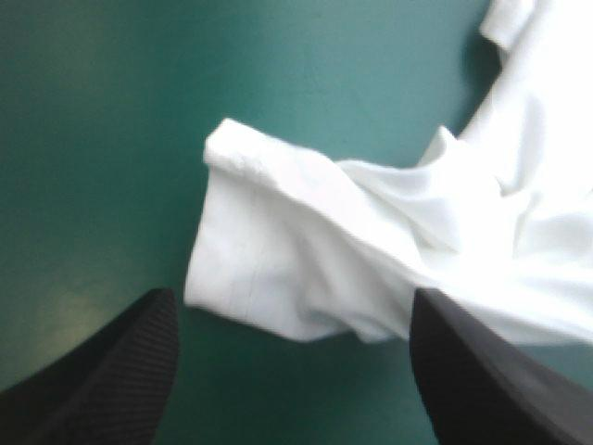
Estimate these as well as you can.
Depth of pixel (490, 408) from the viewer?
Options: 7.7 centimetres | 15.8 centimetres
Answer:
7.7 centimetres
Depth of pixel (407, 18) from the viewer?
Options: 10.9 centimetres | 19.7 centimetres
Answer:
19.7 centimetres
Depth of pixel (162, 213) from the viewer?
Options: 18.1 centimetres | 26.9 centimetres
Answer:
18.1 centimetres
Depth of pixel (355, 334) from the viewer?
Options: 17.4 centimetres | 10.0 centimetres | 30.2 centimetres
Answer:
17.4 centimetres
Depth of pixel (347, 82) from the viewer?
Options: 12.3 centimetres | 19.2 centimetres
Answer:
19.2 centimetres
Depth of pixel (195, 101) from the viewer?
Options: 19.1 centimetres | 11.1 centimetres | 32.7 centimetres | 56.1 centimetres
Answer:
19.1 centimetres
